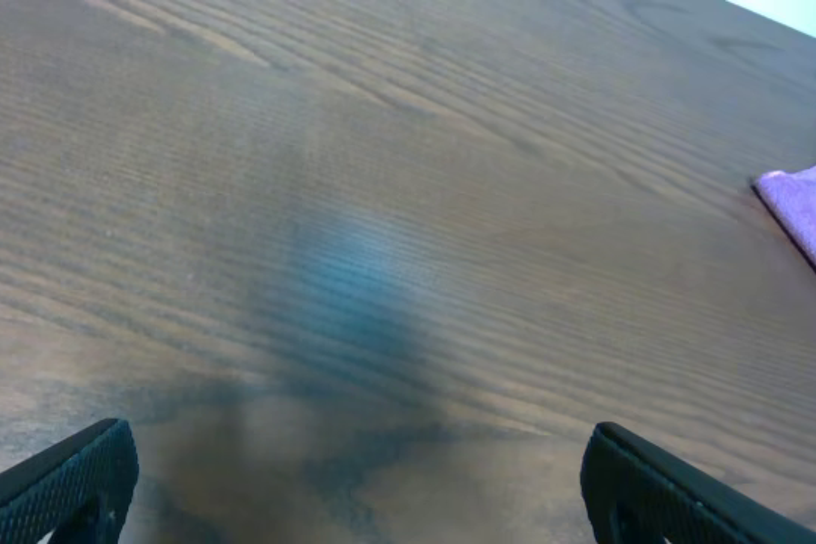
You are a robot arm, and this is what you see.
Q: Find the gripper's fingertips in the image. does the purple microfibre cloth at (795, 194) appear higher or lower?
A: higher
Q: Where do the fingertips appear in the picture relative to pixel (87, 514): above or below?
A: above
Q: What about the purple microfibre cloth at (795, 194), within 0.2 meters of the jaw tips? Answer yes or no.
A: no
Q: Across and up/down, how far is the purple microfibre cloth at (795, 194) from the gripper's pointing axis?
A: 0.324 meters to the right and 0.033 meters down
